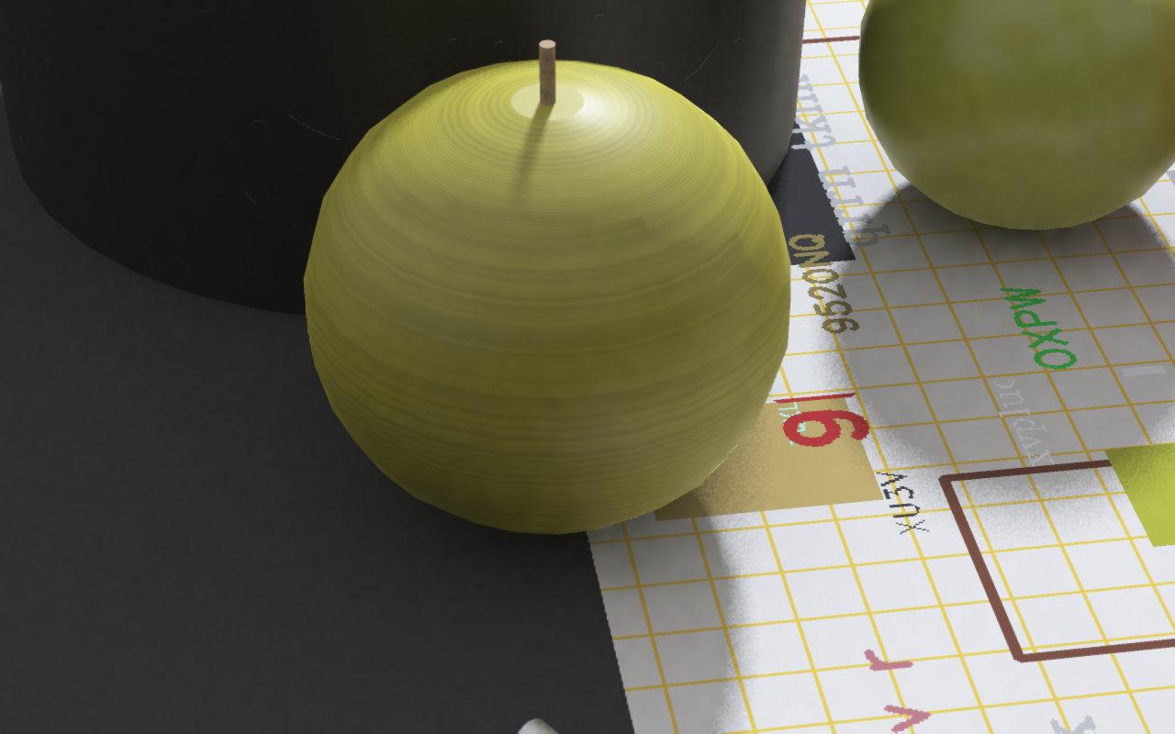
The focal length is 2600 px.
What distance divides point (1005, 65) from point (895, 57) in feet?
0.077

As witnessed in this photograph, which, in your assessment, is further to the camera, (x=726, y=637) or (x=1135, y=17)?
(x=1135, y=17)

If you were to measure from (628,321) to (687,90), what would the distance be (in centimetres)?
10.1

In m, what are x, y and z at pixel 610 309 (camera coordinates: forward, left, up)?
(0.389, -0.004, 0.009)

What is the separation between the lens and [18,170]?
52.7cm

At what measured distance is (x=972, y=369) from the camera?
1.551ft

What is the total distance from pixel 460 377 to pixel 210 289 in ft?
0.363

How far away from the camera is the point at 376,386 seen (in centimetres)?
40.0

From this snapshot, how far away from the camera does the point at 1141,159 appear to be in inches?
18.95

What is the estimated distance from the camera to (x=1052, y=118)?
0.472 metres

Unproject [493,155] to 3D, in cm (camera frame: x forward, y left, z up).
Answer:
(39.6, 1.4, 3.2)

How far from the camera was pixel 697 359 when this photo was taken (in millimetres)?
396

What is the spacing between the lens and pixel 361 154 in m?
0.414

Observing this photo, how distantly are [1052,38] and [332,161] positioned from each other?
0.131 m

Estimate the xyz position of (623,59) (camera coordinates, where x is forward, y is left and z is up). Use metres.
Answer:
(0.465, -0.006, 0.055)

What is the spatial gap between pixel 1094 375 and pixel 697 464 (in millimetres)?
97

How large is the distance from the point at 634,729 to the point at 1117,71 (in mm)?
158

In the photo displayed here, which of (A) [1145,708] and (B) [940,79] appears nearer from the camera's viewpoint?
(A) [1145,708]

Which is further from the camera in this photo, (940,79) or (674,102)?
(940,79)

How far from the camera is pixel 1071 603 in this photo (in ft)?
1.382

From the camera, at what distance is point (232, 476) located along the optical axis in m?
0.447
